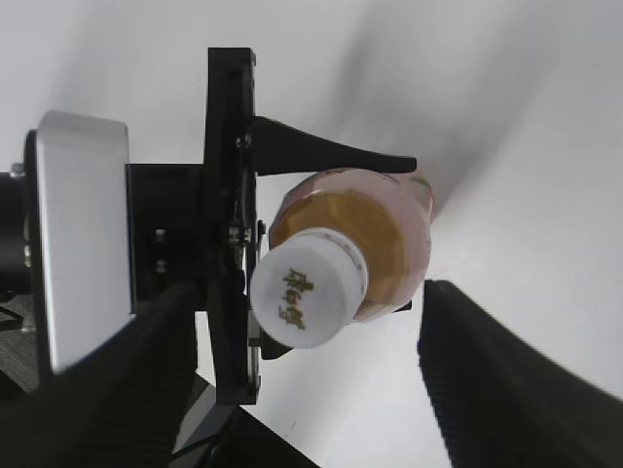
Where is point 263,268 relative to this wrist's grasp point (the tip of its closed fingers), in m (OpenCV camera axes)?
(-0.012, -0.012, 0.001)

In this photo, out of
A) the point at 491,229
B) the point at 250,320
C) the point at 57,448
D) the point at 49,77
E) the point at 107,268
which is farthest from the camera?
the point at 49,77

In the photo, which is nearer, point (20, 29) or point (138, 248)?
point (138, 248)

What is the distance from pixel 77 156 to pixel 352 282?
76 mm

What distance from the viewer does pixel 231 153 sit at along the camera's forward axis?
190 millimetres

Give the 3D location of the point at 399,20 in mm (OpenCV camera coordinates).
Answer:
(60, -135, 333)

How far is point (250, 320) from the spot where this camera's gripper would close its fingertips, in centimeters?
9.6

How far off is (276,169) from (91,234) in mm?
85

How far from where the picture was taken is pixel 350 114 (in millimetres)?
351

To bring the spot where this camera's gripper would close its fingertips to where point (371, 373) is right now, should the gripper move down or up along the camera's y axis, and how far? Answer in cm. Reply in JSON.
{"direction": "down", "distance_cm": 9.2}

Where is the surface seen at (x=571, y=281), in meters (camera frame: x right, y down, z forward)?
(0.163, 0.041, 0.304)

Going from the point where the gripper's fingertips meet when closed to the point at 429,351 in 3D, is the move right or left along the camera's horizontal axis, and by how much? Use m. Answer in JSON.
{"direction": "right", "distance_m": 0.028}

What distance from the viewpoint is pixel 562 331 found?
1.010 ft

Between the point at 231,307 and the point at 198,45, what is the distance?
0.895ft

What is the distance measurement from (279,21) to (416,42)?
0.107 metres

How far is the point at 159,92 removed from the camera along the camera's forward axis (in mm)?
412

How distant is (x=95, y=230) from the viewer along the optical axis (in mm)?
122

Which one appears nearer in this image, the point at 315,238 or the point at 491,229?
the point at 315,238

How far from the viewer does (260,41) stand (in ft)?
1.226

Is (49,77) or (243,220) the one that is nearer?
(243,220)

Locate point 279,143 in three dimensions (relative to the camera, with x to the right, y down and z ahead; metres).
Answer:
(-0.014, -0.029, 0.191)

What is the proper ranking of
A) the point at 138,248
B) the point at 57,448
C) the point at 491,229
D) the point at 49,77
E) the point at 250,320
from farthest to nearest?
1. the point at 49,77
2. the point at 491,229
3. the point at 250,320
4. the point at 138,248
5. the point at 57,448

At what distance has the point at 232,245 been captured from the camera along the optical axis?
0.187 meters

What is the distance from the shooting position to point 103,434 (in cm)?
7.0

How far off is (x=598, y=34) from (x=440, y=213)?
14.2 cm

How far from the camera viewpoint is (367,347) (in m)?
0.358

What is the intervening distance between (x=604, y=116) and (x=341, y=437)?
0.289 meters
